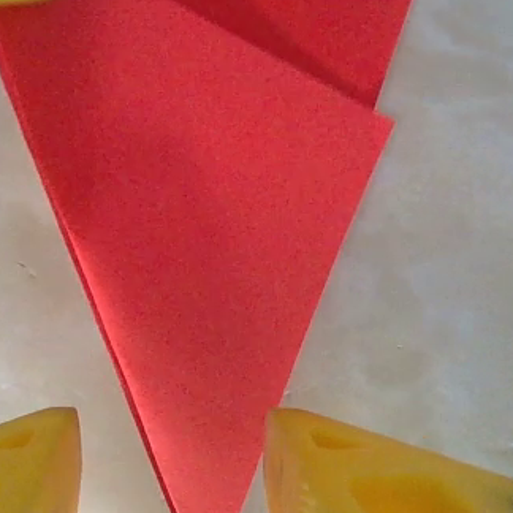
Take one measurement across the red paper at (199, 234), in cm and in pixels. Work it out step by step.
Physical size ≈ 6.5 cm
Opposite edges: (83, 280), (372, 167)
Size in the image = √((372 − 83)² + (280 − 167)²) = 310 px
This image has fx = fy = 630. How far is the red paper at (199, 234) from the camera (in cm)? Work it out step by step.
Depth = focal length × physical size / size in the image = 630 × 6.5 / 310 = 13.2 cm
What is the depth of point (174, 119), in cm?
13.3
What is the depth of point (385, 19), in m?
0.133
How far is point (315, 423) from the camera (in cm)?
8.3
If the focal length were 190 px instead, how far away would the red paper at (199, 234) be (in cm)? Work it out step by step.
Depth = focal length × physical size / size in the image = 190 × 6.5 / 310 = 4.0 cm
